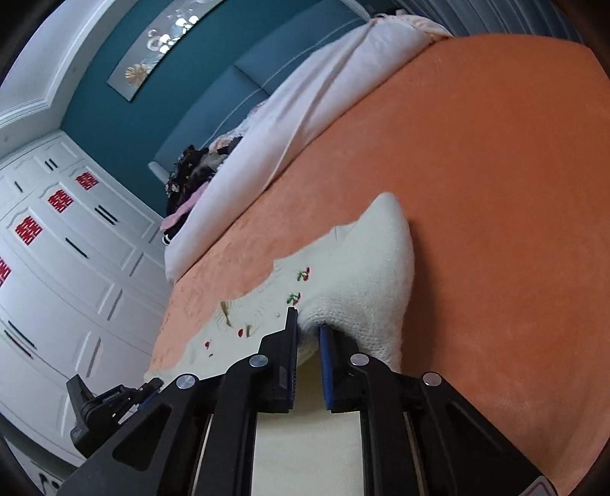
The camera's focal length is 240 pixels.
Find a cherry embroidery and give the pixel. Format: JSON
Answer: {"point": [303, 275]}
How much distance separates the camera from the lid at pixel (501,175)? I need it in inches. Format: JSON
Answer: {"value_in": null}
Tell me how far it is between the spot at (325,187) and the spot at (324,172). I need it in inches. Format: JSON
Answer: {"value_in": 2.8}
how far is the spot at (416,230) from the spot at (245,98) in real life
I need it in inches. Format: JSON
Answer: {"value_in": 61.3}
